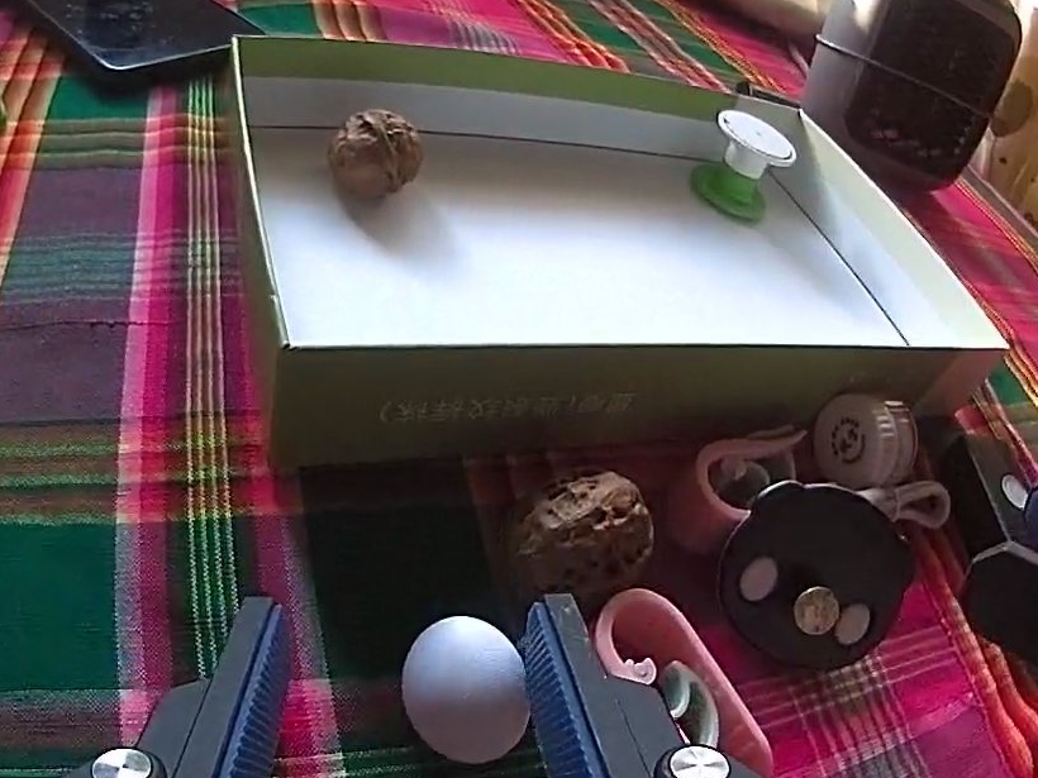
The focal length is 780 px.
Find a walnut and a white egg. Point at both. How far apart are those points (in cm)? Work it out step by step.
Walnut: pixel (376, 152), depth ≈ 21.4 cm
White egg: pixel (465, 690), depth ≈ 12.0 cm
Offset across the image ≈ 12.1 cm
Depth offset = 21.4 − 12.0 = 9.4 cm
Distance = √(offset across the image² + depth offset²) = √(12.1² + 9.4²) = 15.3 cm
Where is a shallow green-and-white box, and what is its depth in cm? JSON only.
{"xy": [610, 377], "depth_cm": 16.2}
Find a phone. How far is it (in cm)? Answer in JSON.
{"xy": [129, 23], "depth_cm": 27.6}
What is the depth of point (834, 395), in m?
0.190
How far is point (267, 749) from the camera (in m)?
0.094
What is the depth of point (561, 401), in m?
0.165
